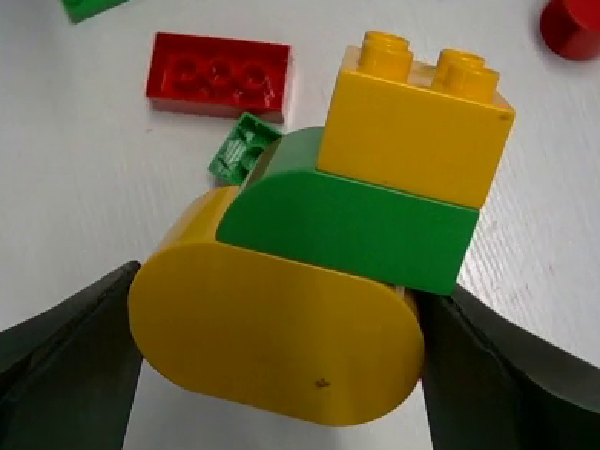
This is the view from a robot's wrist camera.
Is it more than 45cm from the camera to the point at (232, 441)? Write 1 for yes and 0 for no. 0
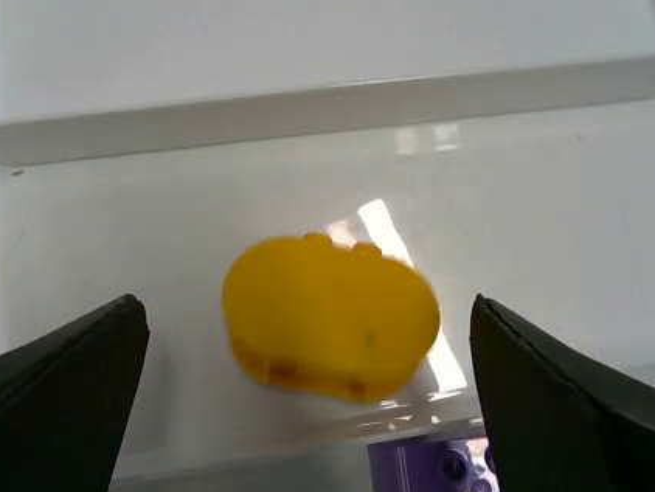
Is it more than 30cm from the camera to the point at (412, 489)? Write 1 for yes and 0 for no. 0
